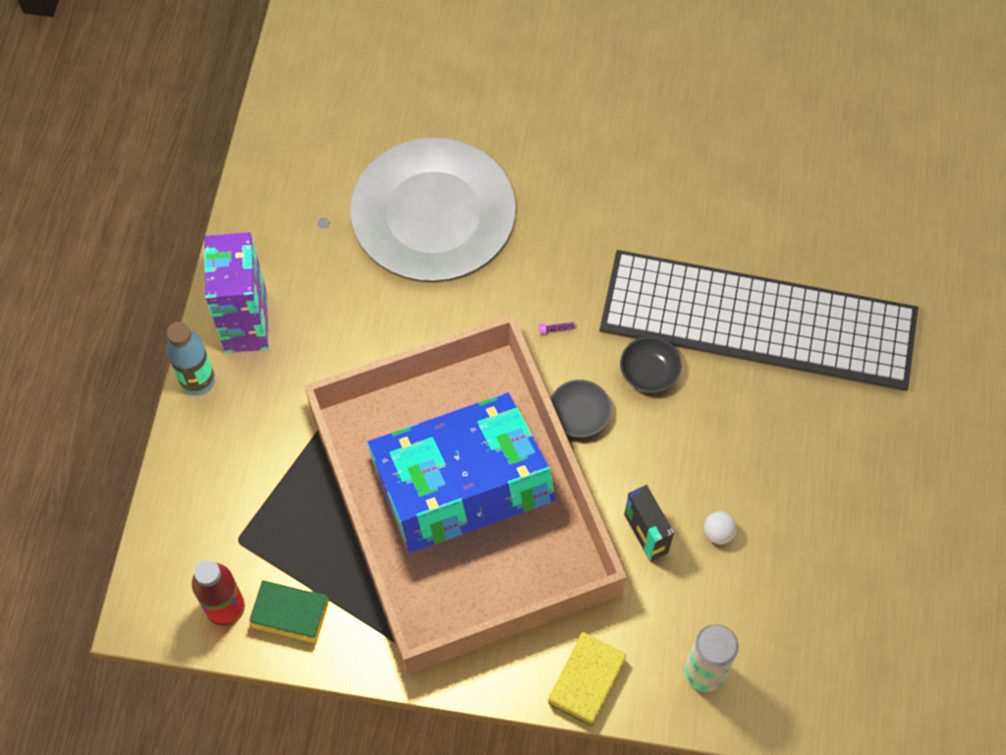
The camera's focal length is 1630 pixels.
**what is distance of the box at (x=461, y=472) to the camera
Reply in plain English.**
From the lens, the box at (x=461, y=472) is about 2.10 metres away.

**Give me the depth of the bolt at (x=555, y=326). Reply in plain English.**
The scene depth at the bolt at (x=555, y=326) is 2.29 metres.

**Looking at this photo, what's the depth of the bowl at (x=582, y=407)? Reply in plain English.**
The depth of the bowl at (x=582, y=407) is 2.25 metres.

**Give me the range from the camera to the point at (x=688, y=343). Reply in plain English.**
The estimated depth of the point at (x=688, y=343) from the camera is 2.28 metres.

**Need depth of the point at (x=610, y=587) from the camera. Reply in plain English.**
Measured from the camera, the point at (x=610, y=587) is 2.09 metres away.

